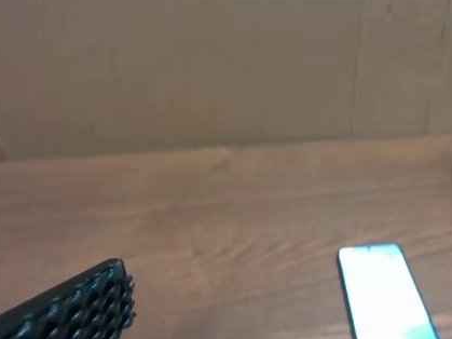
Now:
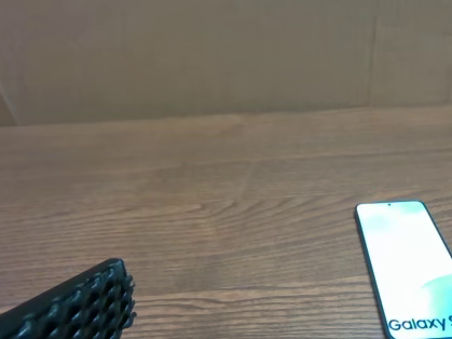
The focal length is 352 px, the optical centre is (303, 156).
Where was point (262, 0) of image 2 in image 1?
[248, 42]
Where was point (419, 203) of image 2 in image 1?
[395, 246]
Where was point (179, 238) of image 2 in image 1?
[174, 287]
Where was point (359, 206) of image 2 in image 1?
[341, 250]
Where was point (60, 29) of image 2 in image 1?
[50, 69]
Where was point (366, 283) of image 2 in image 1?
[347, 333]
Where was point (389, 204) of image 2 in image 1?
[369, 248]
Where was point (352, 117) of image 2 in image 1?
[335, 149]
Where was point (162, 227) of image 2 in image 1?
[157, 276]
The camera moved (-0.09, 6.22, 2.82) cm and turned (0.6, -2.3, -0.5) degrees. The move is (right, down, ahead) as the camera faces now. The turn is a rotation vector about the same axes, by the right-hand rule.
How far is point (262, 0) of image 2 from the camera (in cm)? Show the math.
In image 1: (248, 42)
Lens distortion: small
Without the rotation = (248, 42) rotated by (-0.6, 2.3, 0.5) degrees = (264, 46)
Disparity in y = 46 - 0 = 46 px
Pixels from centre = 46 - 156 = -110 px
Depth = (focal length · move down - pixels from centre · move ahead) / disparity = (352 · 6.22 - (-110) · 2.82) / 46 = (2189.44 - (-310.2)) / 46 = 2499.64 / 46 = 54.3 cm
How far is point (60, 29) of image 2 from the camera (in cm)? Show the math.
In image 1: (50, 69)
Lens distortion: small
Without the rotation = (50, 69) rotated by (-0.6, 2.3, 0.5) degrees = (72, 73)
Disparity in y = 73 - 29 = 44 px
Pixels from centre = 73 - 156 = -83 px
Depth = (focal length · move down - pixels from centre · move ahead) / disparity = (352 · 6.22 - (-83) · 2.82) / 44 = (2189.44 - (-234.06)) / 44 = 2423.5 / 44 = 55.1 cm
